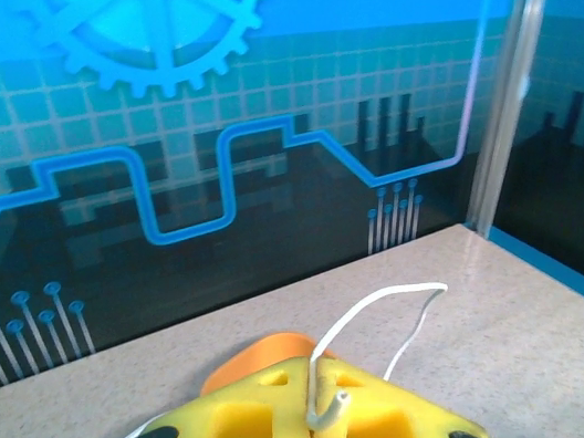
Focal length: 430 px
Q: depth of point (451,3)
A. 26.1 inches B. 53.9 inches C. 111.4 inches
A: A
Q: From this vantage point, how far off is point (271,374)?
A. 3.2 inches B. 4.9 inches
A: A
Q: Find the depth of point (456,313).
A. 26.5 inches B. 48.0 inches
A: A
